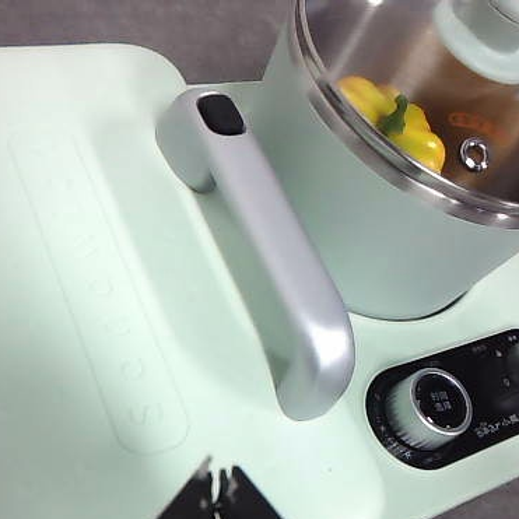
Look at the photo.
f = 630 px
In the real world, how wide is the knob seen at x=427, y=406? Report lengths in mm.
39mm
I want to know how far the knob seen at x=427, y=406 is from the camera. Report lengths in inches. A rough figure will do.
11in
